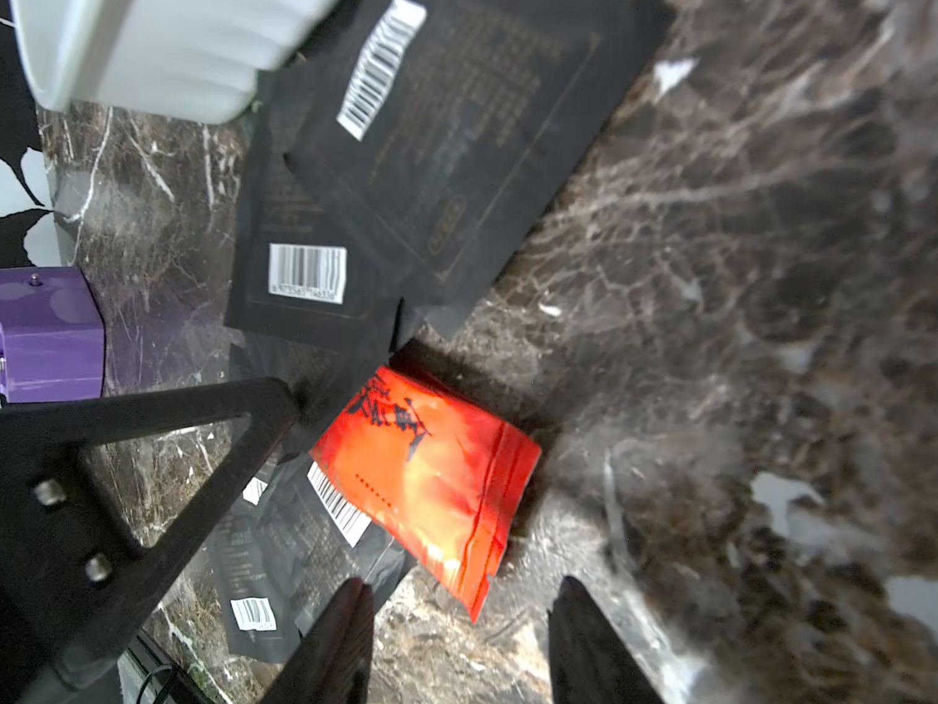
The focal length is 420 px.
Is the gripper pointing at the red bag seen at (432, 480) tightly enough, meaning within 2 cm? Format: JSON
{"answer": true}
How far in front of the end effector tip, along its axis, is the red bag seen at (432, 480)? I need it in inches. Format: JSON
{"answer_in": 1.1}
